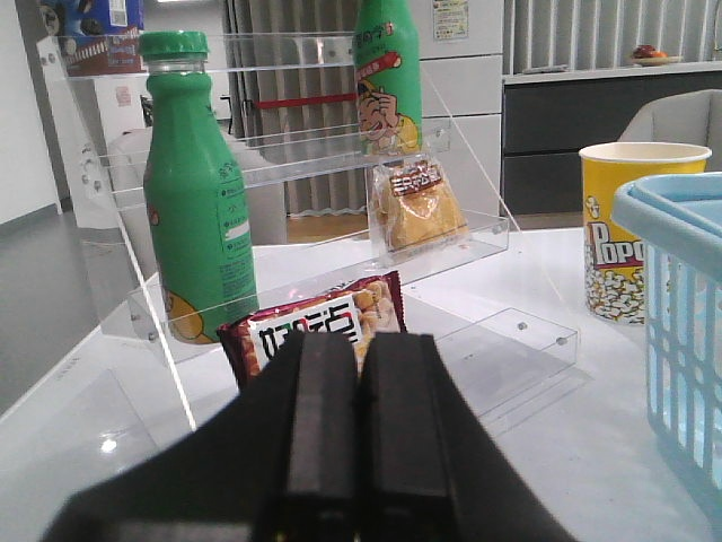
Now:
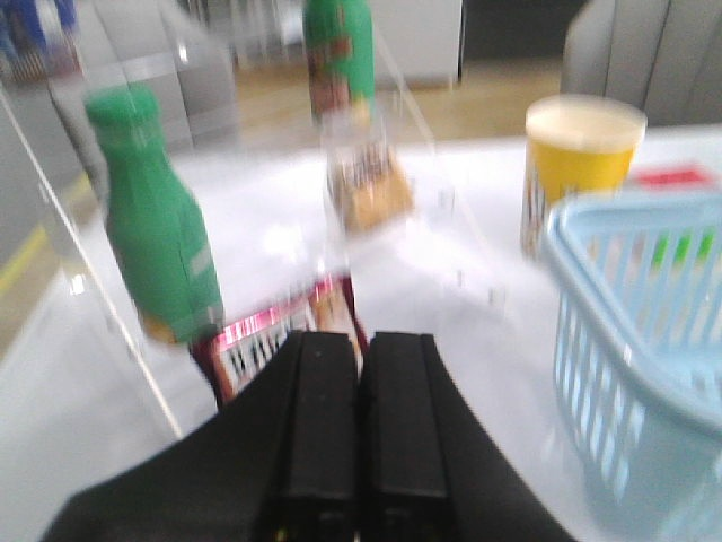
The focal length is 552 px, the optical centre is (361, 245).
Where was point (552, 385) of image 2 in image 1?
[647, 423]
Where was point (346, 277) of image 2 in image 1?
[394, 272]
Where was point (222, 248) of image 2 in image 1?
hidden
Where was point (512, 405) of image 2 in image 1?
[601, 442]
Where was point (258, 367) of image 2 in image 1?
hidden
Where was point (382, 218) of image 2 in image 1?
[433, 234]
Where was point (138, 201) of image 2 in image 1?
[177, 145]
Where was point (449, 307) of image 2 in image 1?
[511, 353]
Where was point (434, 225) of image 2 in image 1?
[488, 287]
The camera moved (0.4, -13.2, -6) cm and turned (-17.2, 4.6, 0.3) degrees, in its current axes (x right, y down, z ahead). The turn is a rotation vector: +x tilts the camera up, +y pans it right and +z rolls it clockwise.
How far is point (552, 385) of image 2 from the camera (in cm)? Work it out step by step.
Match in image 1: (647, 423)
Lens distortion: small
Corrected for the turn = (647, 423) rotated by (17.2, -4.6, -0.3) degrees = (581, 247)
Parallax in y = 247 - 385 = -138 px
Pixels from centre = 247 - 245 = 2 px
Depth = (focal length * move down - pixels from centre * move ahead) / parallax = (552 * (-13.2) - 2 * (-6)) / (-138) = (-7286.4 - (-12)) / (-138) = -7274.4 / (-138) = 52.7 cm
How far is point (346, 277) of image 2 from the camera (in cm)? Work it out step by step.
Match in image 1: (394, 272)
Lens distortion: small
Corrected for the turn = (394, 272) rotated by (17.2, -4.6, -0.3) degrees = (349, 103)
Parallax in y = 103 - 277 = -174 px
Pixels from centre = 103 - 245 = -142 px
Depth = (focal length * move down - pixels from centre * move ahead) / parallax = (552 * (-13.2) - (-142) * (-6)) / (-174) = (-7286.4 - 852) / (-174) = -8138.4 / (-174) = 46.8 cm
